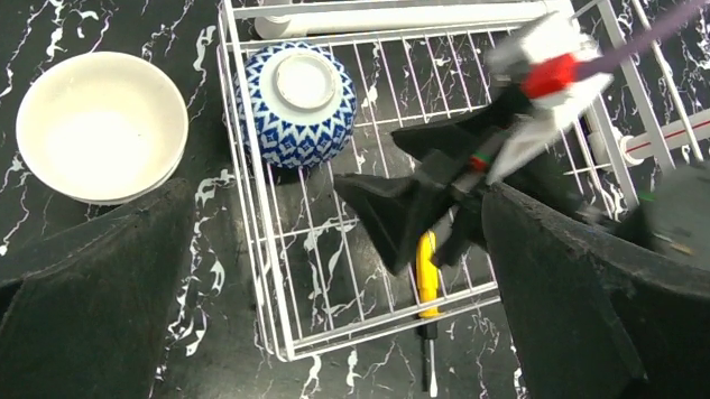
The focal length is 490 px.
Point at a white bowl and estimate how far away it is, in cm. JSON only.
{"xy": [103, 126], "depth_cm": 39.8}
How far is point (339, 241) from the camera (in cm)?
45.7
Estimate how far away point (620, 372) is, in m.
0.08
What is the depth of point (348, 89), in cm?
41.3
